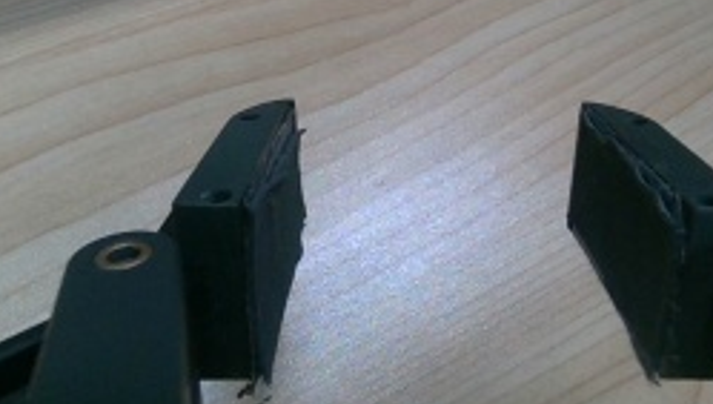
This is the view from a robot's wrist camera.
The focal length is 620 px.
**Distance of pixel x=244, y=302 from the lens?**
0.081 m

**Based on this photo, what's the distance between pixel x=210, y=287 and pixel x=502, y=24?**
0.136 m

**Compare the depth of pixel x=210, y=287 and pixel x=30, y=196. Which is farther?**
pixel x=30, y=196

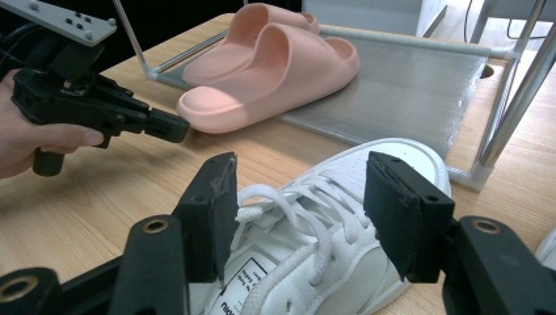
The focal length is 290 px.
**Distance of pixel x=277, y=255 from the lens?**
0.153 m

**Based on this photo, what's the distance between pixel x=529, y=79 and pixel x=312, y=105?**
0.212 m

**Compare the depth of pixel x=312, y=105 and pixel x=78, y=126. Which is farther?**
pixel x=312, y=105

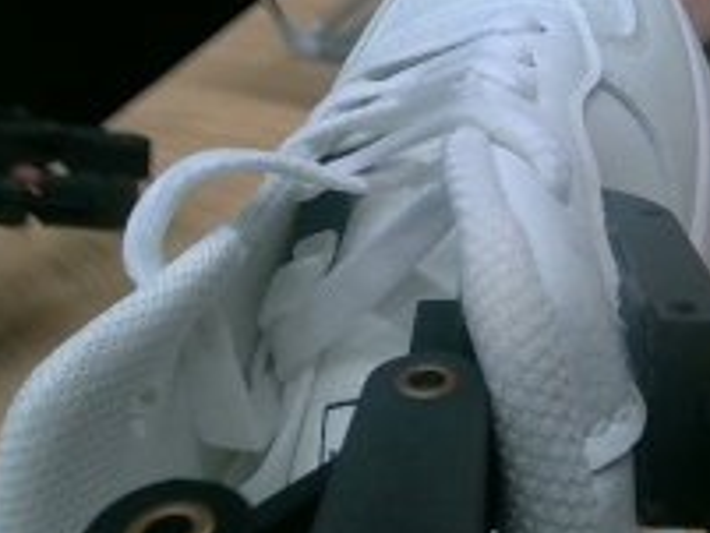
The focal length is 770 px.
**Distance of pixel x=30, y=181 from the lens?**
0.389 m

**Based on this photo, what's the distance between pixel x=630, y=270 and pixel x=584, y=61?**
0.066 m

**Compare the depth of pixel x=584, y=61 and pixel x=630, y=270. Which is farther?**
pixel x=584, y=61

